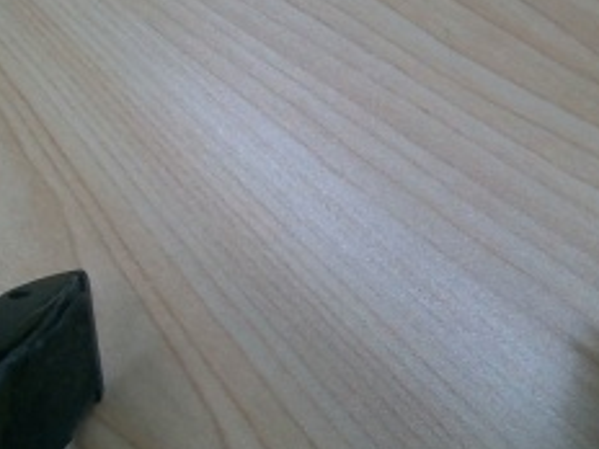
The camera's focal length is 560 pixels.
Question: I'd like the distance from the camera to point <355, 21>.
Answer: That's 13.7 cm.

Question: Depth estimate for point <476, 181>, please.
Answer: I'd estimate 11.4 cm.

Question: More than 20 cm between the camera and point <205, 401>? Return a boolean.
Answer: false

